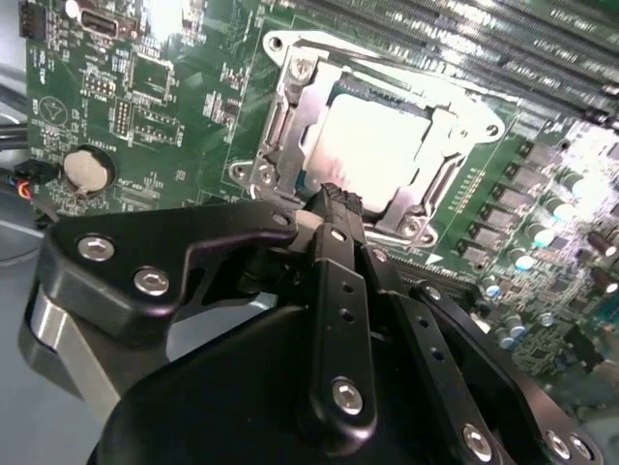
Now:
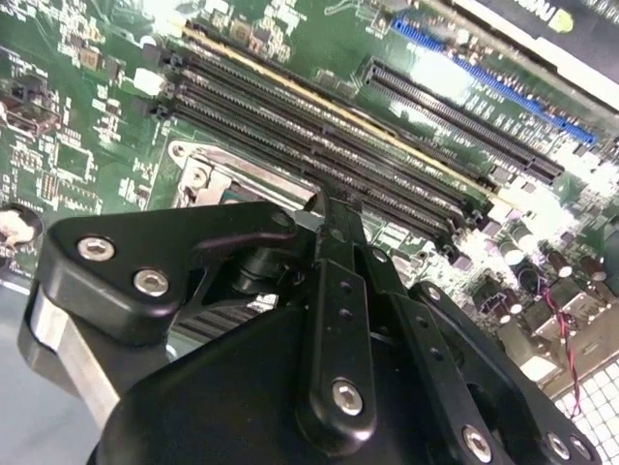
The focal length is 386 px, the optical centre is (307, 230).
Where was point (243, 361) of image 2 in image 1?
on the gripper
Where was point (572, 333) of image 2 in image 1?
out of view
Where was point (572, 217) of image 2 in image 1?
out of view
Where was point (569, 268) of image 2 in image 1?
out of view
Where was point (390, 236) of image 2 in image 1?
[527, 126]
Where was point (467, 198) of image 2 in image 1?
out of view
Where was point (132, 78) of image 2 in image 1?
out of view
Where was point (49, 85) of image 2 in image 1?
out of view
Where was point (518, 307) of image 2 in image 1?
out of view
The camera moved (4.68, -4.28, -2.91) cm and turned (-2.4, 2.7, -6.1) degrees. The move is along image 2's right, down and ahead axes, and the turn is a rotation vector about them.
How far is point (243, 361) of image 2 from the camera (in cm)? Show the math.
Same point in image 1: it moves with the camera, so can't triangulate
Estimated depth ≈ 6.8 cm
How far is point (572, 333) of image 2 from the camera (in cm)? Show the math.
Same point in image 1: out of view, so can't triangulate
Estimated depth ≈ 18.9 cm
